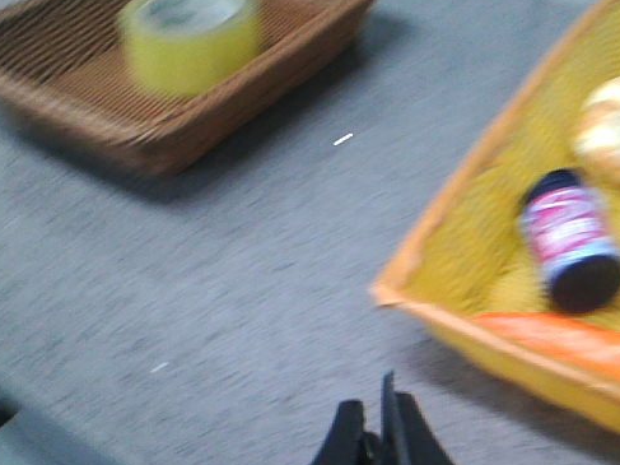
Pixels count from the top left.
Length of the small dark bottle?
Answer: It comes to about 0.086m.
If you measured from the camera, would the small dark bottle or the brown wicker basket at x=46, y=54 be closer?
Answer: The small dark bottle is the nearer one.
